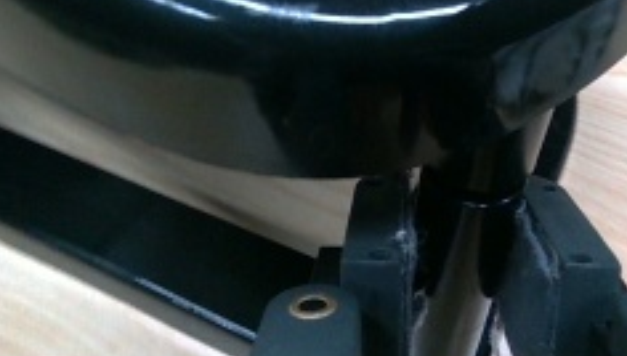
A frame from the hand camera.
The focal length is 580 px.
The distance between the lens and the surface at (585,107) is 0.212 m.
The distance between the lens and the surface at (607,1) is 0.055 m.
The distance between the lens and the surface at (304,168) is 0.065 m.
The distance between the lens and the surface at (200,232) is 0.163 m.
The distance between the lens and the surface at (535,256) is 0.076 m.
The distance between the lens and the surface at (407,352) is 0.077 m.
